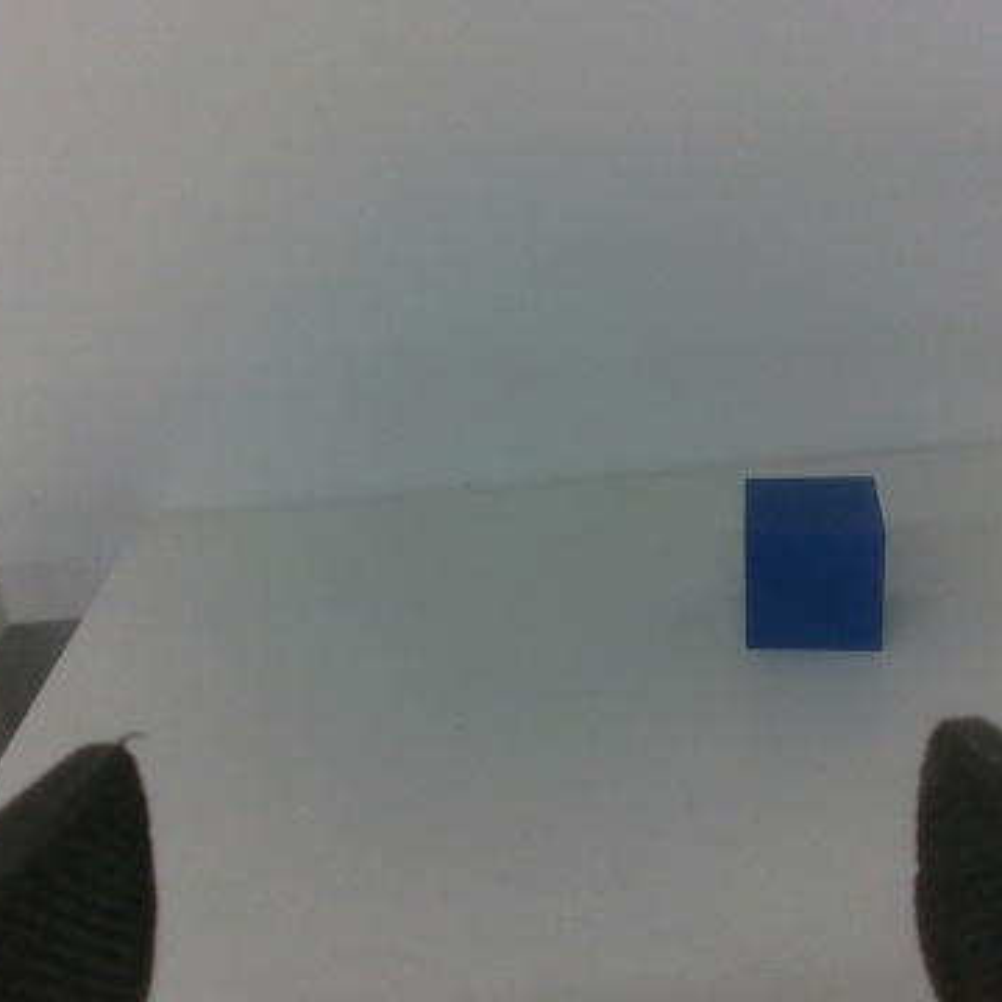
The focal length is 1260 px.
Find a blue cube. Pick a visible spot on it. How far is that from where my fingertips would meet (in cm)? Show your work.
Where the fingertips would meet: pixel (546, 810), depth ≈ 11.9 cm
Blue cube: pixel (819, 560), depth ≈ 46.9 cm
Ahead = object depth − fingertip depth = 46.9 − 11.9 = 35.0 cm
Right of the fingertips ≈ 11.3 cm
Down from the fingertips ≈ -0.9 cm
Distance = √(ahead² + right² + down²) = √(35.0² + 11.3² + (-0.9)²) = 36.8 cm
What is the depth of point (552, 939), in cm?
36.9
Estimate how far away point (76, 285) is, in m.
0.624
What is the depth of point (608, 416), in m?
0.648
